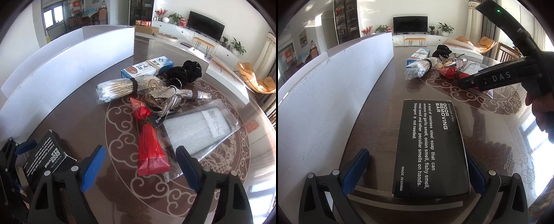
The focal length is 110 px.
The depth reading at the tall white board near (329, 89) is 8 cm.
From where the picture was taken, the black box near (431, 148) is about 9 cm away.
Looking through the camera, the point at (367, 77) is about 16 cm away.
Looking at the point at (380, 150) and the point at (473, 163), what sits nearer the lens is the point at (473, 163).
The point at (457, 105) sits 16 cm from the camera.
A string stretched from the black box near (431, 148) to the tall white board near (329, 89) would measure 11 cm.
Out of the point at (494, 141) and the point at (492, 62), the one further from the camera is the point at (492, 62).
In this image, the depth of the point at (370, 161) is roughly 10 cm.
